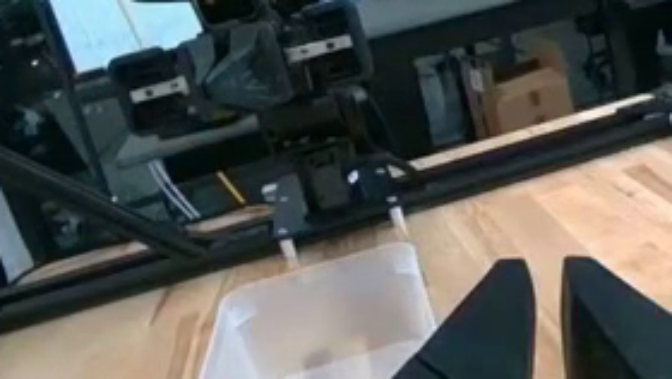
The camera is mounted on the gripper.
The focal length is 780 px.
<question>Can you tell how far pixel (620,219) is from the camera in millimeters? Number only.</question>
<answer>608</answer>
<question>What's the distance to pixel (572,281) from the camera position in millimeters? Number only.</question>
<answer>92</answer>
<question>How far away does pixel (474,356) sit from the point where this was shot in millimeters? Number only.</question>
<answer>73</answer>
<question>What is the depth value of pixel (289,265) in millimeters? Number only.</question>
<answer>738</answer>
<question>Do you think pixel (423,20) or pixel (483,159) is closer to the camera?</question>
<answer>pixel (483,159)</answer>
<question>How far does pixel (226,224) lie from the point of view of this shot in millimeters? Number only.</question>
<answer>857</answer>
<question>How far apart are pixel (289,265) and pixel (572,281) in real space, point to point in millimeters? Number only.</question>
<answer>653</answer>
